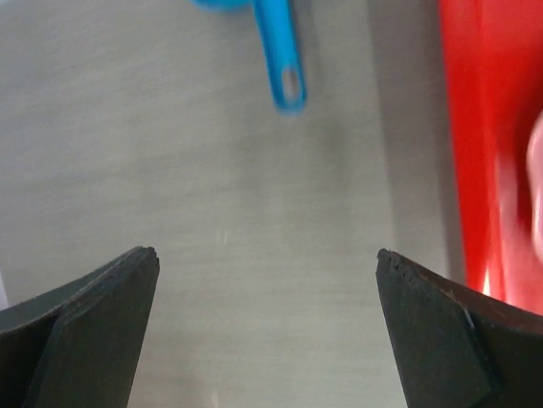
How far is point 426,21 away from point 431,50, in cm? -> 1.7 cm
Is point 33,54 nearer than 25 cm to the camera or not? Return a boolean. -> false
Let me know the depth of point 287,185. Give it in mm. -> 266 mm
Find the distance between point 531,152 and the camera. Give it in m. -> 0.191 m
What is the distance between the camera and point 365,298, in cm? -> 25.7 cm
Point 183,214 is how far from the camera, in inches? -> 11.9 in
